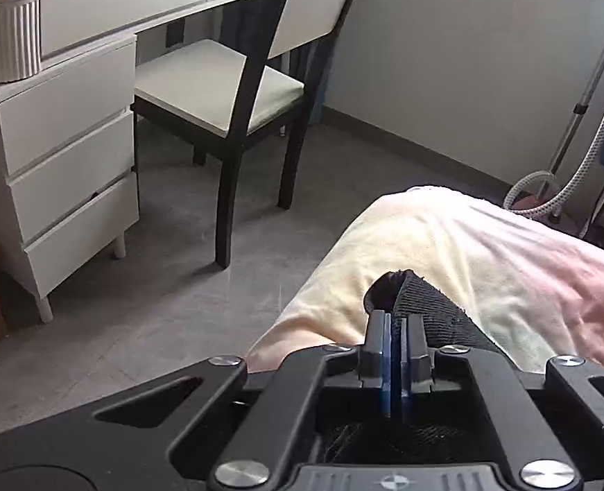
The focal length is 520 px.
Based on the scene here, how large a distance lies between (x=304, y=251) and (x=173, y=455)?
1.356 m

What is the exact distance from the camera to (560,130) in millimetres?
1498

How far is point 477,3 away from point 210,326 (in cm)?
123.1

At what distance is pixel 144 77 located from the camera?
3.900 ft

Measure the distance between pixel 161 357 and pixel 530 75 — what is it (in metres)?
1.346

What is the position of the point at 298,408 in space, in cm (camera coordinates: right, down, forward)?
(-0.1, 2.6, 8.2)

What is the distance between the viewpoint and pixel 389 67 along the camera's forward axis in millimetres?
1712

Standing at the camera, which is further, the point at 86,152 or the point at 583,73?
the point at 583,73

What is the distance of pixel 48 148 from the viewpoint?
864 millimetres

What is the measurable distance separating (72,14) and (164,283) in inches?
27.12

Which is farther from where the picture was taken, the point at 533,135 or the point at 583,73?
the point at 533,135

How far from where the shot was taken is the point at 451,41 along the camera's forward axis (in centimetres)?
154.4

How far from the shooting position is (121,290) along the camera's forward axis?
122.3 centimetres

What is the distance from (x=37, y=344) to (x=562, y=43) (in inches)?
65.17

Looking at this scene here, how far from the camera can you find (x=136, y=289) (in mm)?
1233

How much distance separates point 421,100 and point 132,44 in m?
1.095

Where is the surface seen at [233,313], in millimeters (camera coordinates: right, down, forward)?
(-167, 162, 1235)

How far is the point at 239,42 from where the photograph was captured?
1.709 m

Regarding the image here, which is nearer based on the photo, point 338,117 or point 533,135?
point 533,135

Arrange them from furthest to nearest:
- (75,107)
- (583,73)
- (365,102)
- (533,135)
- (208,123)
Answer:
(365,102) → (533,135) → (583,73) → (208,123) → (75,107)

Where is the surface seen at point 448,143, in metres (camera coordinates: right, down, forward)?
(0.514, -0.362, 1.765)

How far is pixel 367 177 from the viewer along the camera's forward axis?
171.9 cm

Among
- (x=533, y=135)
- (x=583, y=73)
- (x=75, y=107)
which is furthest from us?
(x=533, y=135)
